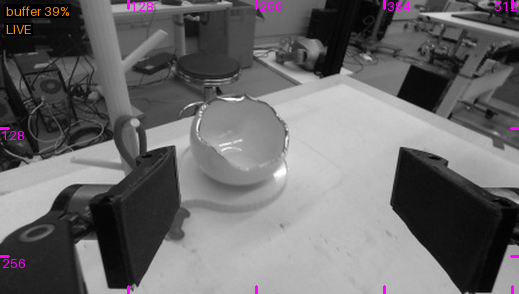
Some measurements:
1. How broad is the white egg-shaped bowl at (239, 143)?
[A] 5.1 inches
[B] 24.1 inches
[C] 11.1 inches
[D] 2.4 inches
[A] 5.1 inches
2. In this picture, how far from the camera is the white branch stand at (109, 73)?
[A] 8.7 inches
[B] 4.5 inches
[A] 8.7 inches
